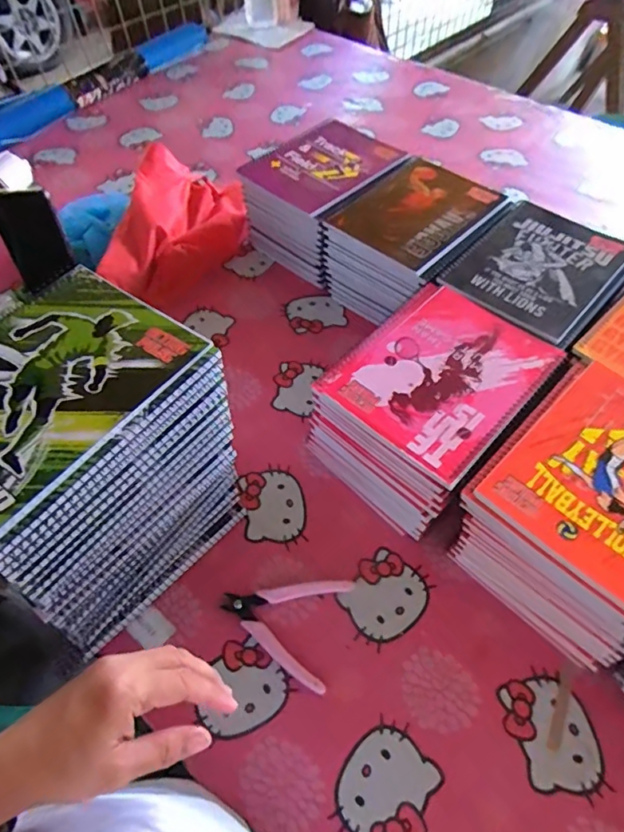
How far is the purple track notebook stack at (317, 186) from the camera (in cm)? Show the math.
Endpoints: (349, 126), (265, 255)
Actual size ~ 23.0 cm
Apparent size = sqrt((349 - 265)**2 + (255 - 126)**2) = 154 px
Focal length ~ 520 px
Depth = focal length * actual size / apparent size = 520 * 23.0 / 154 = 77.7 cm
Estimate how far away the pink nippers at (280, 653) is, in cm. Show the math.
Endpoints: (226, 593), (347, 592)
Actual size ~ 11.4 cm
Apparent size = sqrt((347 - 226)**2 + (593 - 592)**2) = 121 px
Depth = focal length * actual size / apparent size = 520 * 11.4 / 121 = 49.0 cm
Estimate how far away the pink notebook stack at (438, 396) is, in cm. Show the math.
Endpoints: (489, 311), (348, 487)
Actual size ~ 24.0 cm
Apparent size = sqrt((489 - 348)**2 + (487 - 311)**2) = 226 px
Depth = focal length * actual size / apparent size = 520 * 24.0 / 226 = 55.2 cm
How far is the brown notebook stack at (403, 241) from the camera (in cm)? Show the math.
Endpoints: (332, 298), (468, 179)
Actual size ~ 24.3 cm
Apparent size = sqrt((468 - 332)**2 + (298 - 179)**2) = 181 px
Depth = focal length * actual size / apparent size = 520 * 24.3 / 181 = 69.8 cm
